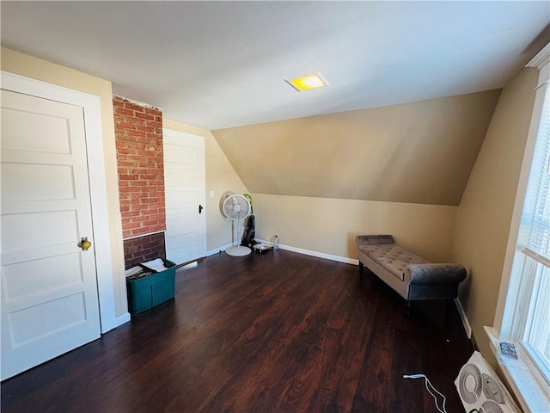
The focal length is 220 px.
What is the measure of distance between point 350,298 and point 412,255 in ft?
3.40

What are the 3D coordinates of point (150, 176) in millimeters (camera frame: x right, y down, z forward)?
(-1537, -367, 2783)

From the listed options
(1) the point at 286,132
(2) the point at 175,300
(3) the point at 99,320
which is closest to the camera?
(3) the point at 99,320

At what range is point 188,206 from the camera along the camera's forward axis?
3.69m

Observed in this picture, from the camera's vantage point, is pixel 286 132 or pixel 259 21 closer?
pixel 259 21

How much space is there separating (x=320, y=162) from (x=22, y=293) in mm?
3361

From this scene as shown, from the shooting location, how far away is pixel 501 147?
184 centimetres

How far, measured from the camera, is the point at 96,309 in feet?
6.71

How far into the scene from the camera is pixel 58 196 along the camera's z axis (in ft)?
5.82

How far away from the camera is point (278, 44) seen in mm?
1370

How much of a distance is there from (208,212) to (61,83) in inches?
102

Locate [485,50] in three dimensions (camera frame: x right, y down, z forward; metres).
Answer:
(1.30, -0.96, 1.39)

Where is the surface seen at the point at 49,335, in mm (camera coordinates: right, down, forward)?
(-1802, 1026, 1796)

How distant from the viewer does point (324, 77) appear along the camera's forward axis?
5.85ft

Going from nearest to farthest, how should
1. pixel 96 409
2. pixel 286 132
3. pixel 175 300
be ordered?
pixel 96 409 < pixel 175 300 < pixel 286 132

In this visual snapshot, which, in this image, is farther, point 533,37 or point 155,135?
point 155,135

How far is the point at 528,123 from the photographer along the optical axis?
144 centimetres

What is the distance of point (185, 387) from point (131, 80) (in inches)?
97.3

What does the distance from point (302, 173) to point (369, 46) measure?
2449 millimetres

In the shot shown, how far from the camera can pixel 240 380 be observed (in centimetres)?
164

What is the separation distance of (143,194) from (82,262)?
1012mm

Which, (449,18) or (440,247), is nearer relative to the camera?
(449,18)

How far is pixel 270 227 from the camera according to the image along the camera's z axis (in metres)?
4.84
